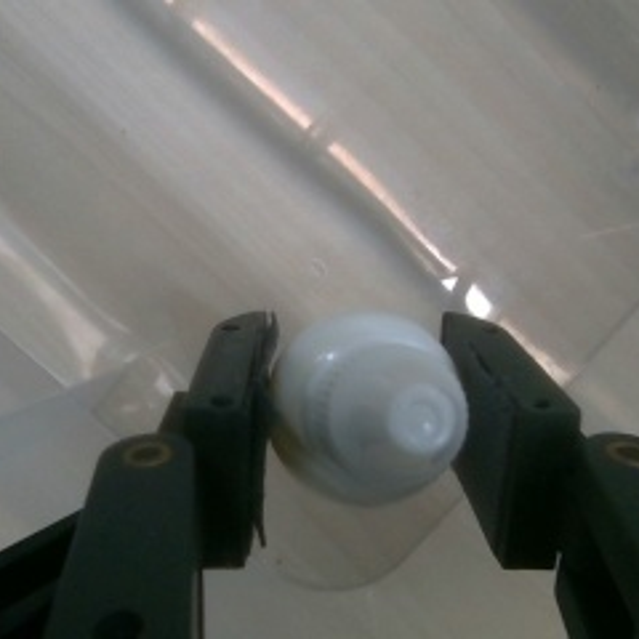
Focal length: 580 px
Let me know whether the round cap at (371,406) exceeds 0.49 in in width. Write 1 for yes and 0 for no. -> 1
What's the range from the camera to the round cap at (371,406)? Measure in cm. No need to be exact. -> Roughly 7 cm from the viewpoint.
